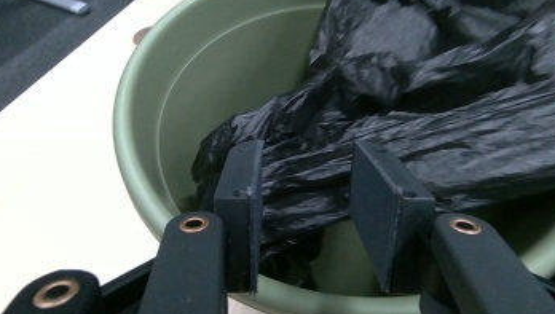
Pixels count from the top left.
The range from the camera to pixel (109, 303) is 2.4 inches.
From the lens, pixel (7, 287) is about 12.3 inches away.
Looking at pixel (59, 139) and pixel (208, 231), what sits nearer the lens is pixel (208, 231).
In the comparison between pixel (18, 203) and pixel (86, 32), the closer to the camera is pixel (18, 203).
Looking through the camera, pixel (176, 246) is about 2.5 inches away.
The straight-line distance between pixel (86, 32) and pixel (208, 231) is 74.3 inches.
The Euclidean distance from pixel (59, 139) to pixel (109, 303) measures 16.3 inches.
